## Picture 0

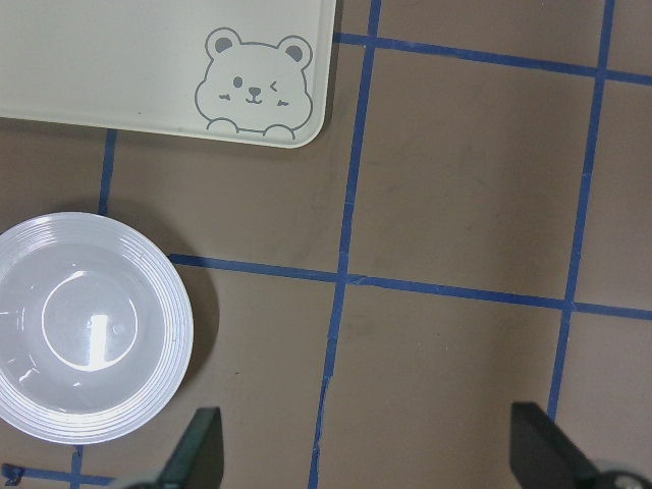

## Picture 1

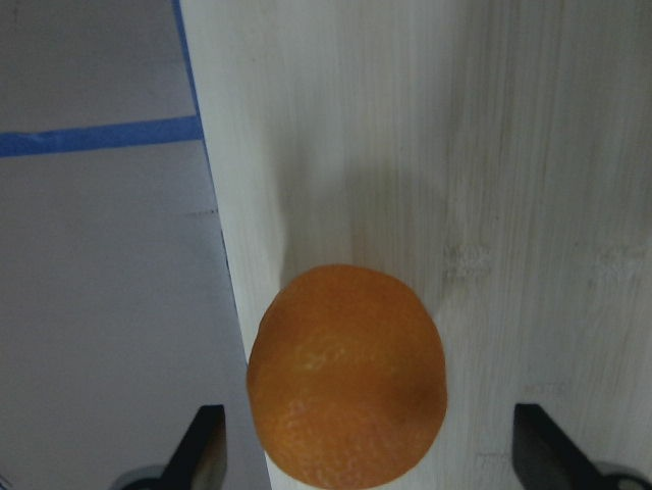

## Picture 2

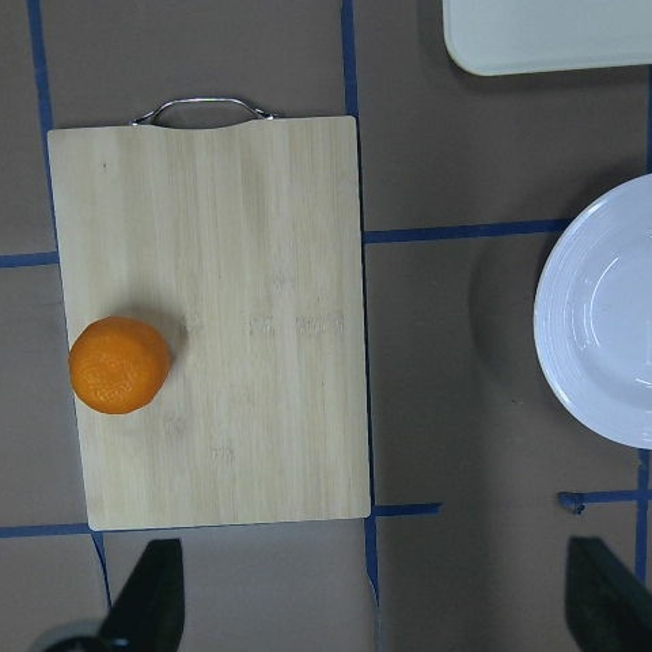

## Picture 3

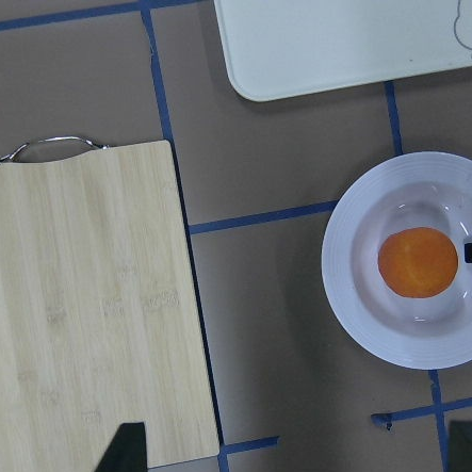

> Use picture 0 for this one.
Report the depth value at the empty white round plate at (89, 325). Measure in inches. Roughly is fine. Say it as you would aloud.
nineteen inches
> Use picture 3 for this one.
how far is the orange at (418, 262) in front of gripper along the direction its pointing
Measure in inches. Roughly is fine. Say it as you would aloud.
twelve inches
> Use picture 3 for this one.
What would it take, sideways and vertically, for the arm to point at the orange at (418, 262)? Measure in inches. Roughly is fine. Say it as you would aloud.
right by five inches, then up by one inch
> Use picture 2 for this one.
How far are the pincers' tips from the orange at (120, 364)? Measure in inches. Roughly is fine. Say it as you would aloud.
thirteen inches
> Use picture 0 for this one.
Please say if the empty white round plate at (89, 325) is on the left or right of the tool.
left
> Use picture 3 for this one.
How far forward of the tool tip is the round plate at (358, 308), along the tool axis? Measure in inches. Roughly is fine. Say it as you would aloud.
fourteen inches
